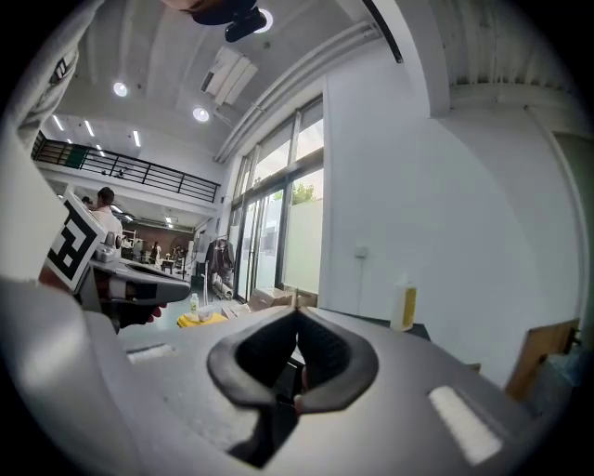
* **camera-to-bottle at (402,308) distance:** 1.5 ft
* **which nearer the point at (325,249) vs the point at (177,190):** the point at (325,249)
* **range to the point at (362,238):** 3.5 ft
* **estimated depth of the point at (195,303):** 3.1 ft
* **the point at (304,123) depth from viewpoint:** 8.1 ft
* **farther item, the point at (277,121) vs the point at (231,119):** the point at (231,119)
